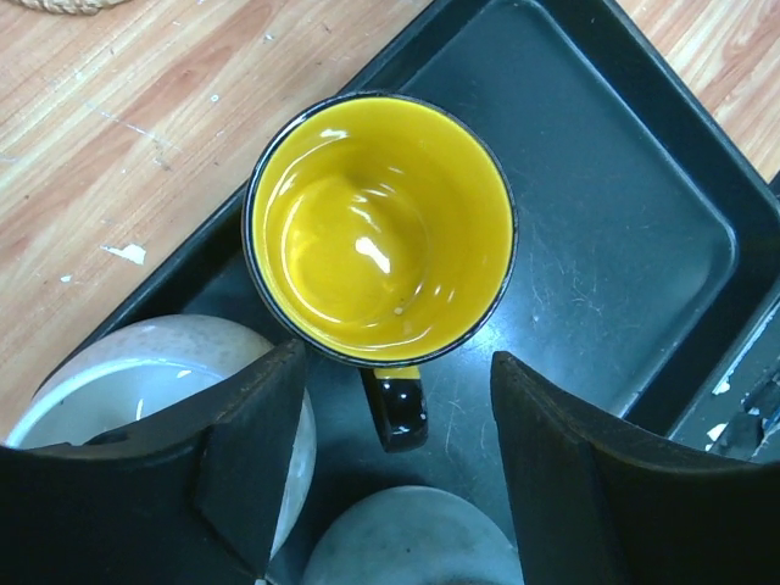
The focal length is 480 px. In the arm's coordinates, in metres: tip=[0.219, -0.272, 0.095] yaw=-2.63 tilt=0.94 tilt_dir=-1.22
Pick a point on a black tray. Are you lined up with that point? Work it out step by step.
Black tray: at (648, 258)
Spot straight below the gripper: (393, 355)
Offset right in the image ≈ 0.165 m
Offset up in the image ≈ 0.049 m
Image right, in the arm's axes = (cos(yaw), sin(yaw)) = (cos(-2.63), sin(-2.63)) = (-0.872, -0.490)
Image up, in the arm's axes = (-sin(yaw), cos(yaw)) = (0.490, -0.872)
Move = offset right × image right + offset up × image up = 0.165 × (-0.872, -0.490) + 0.049 × (0.490, -0.872) = (-0.120, -0.124) m
New position = tip + move = (0.219, -0.272) + (-0.120, -0.124) = (0.099, -0.396) m
Distance to move = √((-0.120)² + (-0.124)²) = 0.173 m
Lined up (within 0.02 m)? 0.173 ≥ 0.02, so no
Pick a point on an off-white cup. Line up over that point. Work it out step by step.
Off-white cup: at (161, 360)
Spot straight below the gripper: (393, 355)
Offset right in the image ≈ -0.068 m
Offset up in the image ≈ -0.002 m
Image right, in the arm's axes = (cos(yaw), sin(yaw)) = (cos(-2.63), sin(-2.63)) = (-0.872, -0.490)
Image up, in the arm's axes = (-sin(yaw), cos(yaw)) = (0.490, -0.872)
Move = offset right × image right + offset up × image up = -0.068 × (-0.872, -0.490) + (-0.002) × (0.490, -0.872) = (0.058, 0.035) m
New position = tip + move = (0.219, -0.272) + (0.058, 0.035) = (0.277, -0.237) m
Distance to move = √(0.058² + 0.035²) = 0.068 m
Lined up before moving (within 0.02 m)? 0.068 ≥ 0.02, so no
